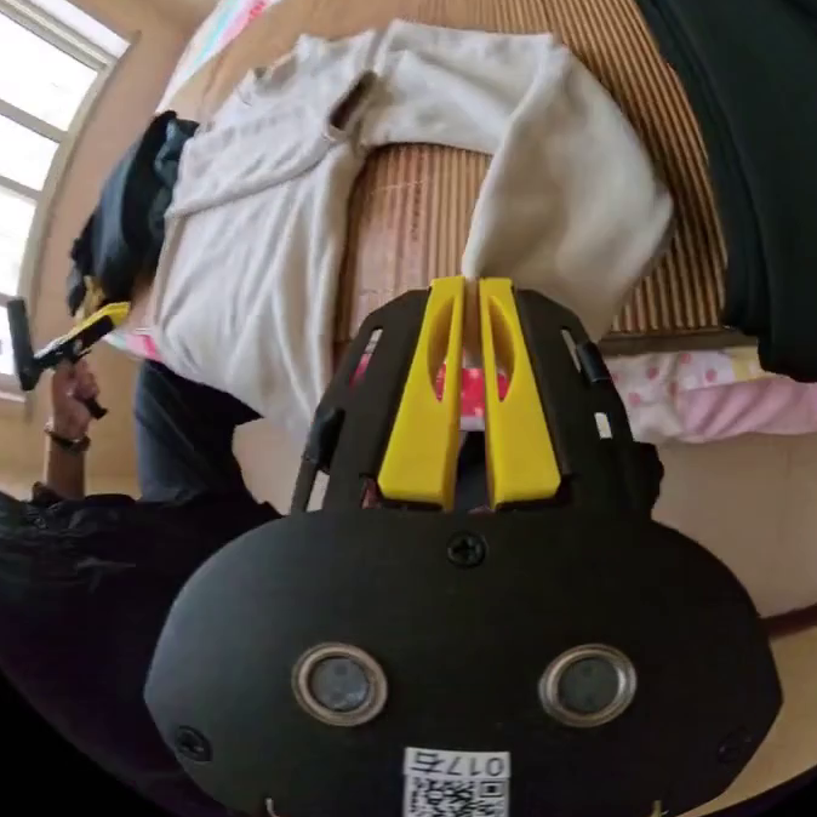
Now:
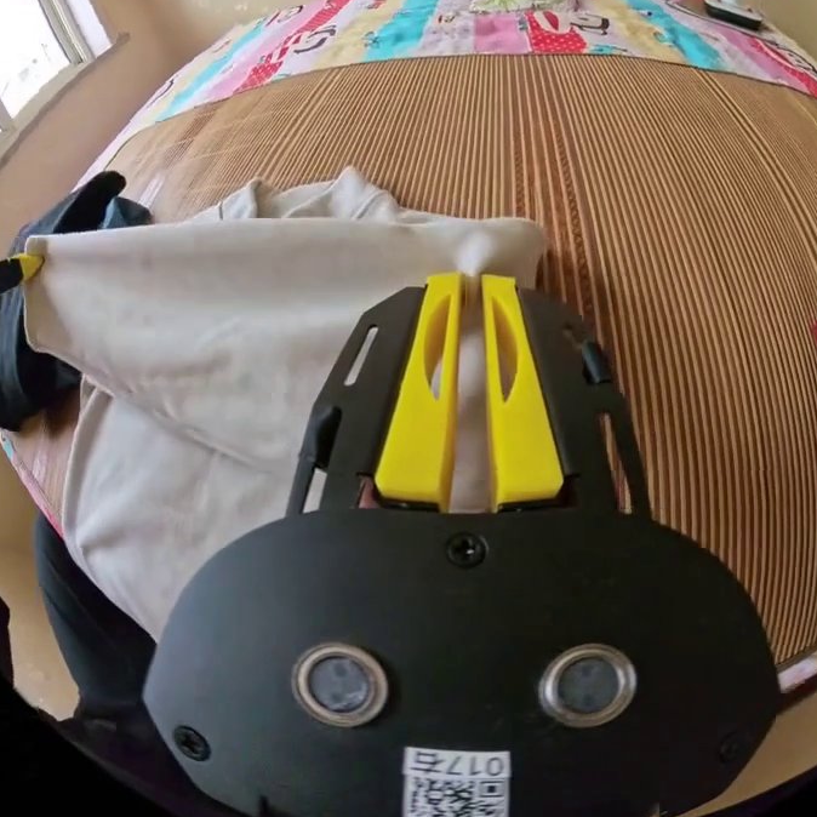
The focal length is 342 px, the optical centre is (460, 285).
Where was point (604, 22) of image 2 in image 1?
out of view
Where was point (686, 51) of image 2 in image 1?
out of view
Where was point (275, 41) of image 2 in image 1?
out of view
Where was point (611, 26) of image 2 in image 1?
out of view
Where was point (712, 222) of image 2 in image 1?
out of view
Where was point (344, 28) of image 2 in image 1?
out of view
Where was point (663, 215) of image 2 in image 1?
out of view
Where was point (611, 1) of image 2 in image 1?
out of view
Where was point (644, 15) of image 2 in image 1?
out of view
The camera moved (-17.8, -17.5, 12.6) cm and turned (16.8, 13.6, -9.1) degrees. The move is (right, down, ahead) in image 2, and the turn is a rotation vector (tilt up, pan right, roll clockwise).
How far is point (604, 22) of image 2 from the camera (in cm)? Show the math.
Match in image 1: out of view, so can't triangulate
Depth ≈ 56.5 cm
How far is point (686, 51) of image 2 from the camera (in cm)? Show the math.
Match in image 1: out of view, so can't triangulate
Depth ≈ 48.5 cm
